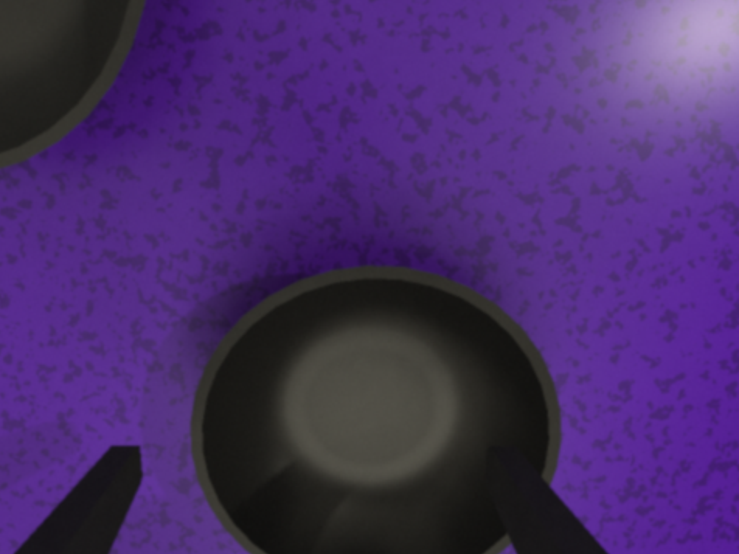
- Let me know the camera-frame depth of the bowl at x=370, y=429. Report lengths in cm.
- About 15.5 cm
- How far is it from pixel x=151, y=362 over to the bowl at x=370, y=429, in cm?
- About 6.7 cm
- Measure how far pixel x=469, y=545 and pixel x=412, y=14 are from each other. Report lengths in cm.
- About 13.9 cm
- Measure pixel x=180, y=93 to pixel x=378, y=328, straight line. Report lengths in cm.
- About 8.1 cm
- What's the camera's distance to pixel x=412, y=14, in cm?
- About 13.4 cm
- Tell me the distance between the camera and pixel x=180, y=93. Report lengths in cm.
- About 13.5 cm
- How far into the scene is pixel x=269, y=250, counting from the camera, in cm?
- About 14.5 cm
